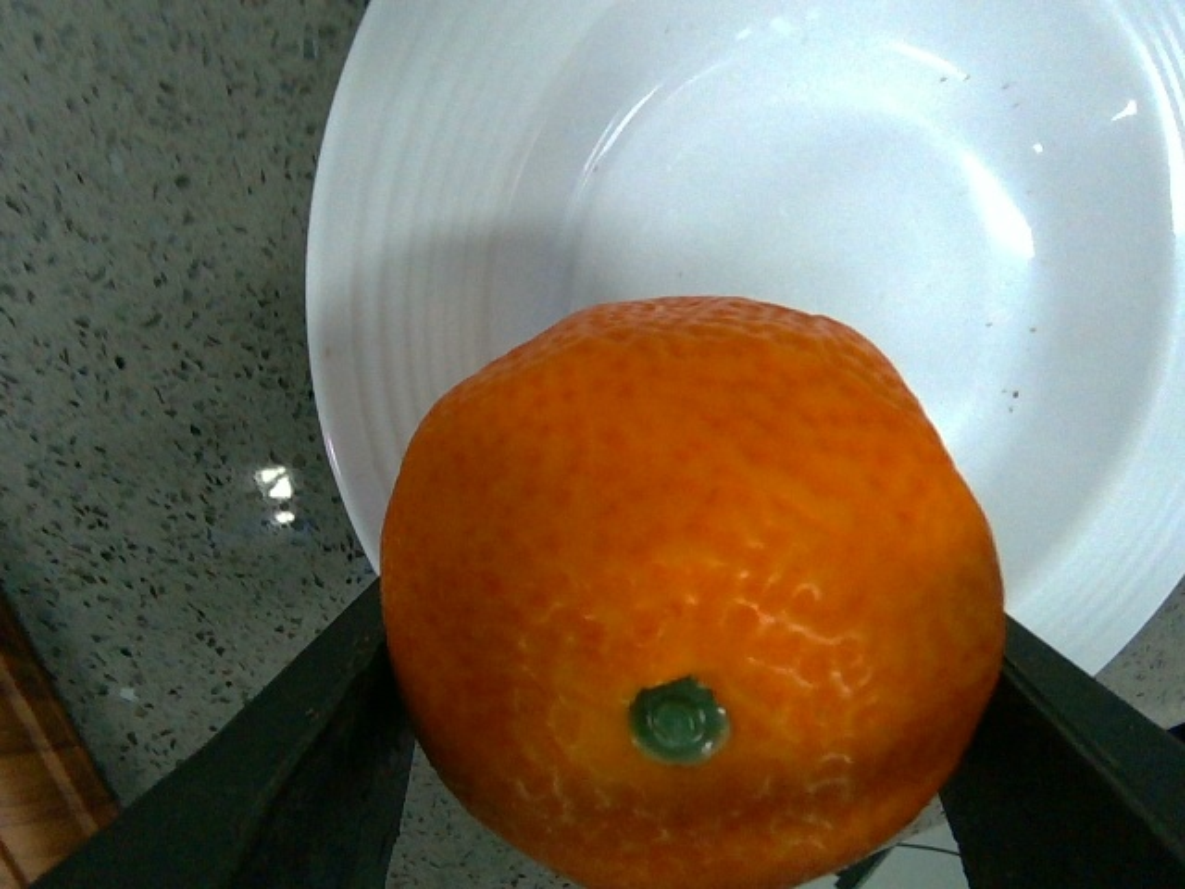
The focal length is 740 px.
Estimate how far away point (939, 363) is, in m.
0.177
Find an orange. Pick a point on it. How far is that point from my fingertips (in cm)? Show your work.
Where the fingertips would meet: pixel (665, 590), depth ≈ 10.2 cm
Orange: pixel (693, 597), depth ≈ 6.3 cm
Forward = object depth − fingertip depth = 6.3 − 10.2 = -3.9 cm
Right of the fingertips ≈ -0.2 cm
Down from the fingertips ≈ -0.6 cm
Straight-line distance = √(forward² + right² + down²) = √((-3.9)² + (-0.2)² + (-0.6)²) = 4.0 cm
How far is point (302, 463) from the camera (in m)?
0.157
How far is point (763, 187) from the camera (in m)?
0.158
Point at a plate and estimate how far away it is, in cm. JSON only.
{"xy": [945, 176], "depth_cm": 16.5}
